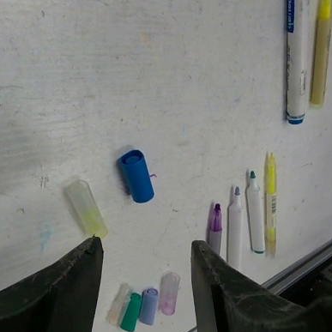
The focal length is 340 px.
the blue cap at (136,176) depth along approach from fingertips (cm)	6
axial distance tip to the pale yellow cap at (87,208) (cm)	4
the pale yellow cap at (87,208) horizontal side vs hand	left
